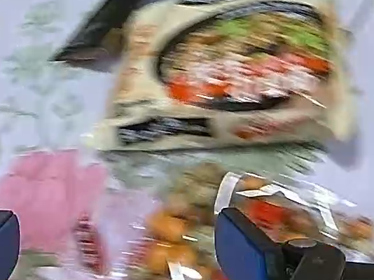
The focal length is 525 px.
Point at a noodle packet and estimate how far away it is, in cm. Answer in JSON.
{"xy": [233, 74], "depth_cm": 33.2}
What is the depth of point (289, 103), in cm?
30.4
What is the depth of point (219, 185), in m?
0.312
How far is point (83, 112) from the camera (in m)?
0.414
